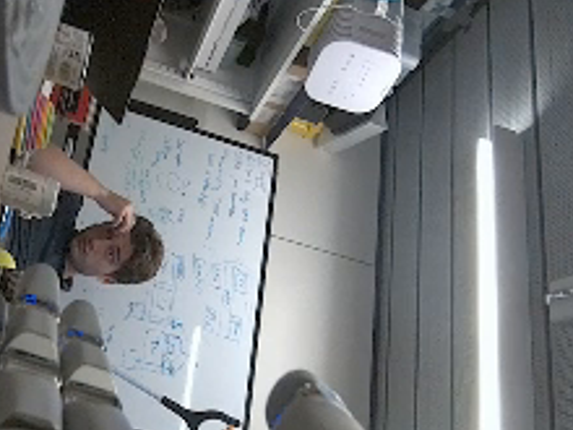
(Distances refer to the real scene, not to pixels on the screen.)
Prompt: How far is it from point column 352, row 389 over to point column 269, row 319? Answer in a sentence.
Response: The direct distance between point column 352, row 389 and point column 269, row 319 works out to 0.46m.

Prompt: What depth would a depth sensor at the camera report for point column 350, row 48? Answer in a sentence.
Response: From the lens, point column 350, row 48 is about 2.26m away.

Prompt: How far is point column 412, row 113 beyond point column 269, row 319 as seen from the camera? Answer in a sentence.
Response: Point column 412, row 113 is farther from the camera than point column 269, row 319 by 0.59m.

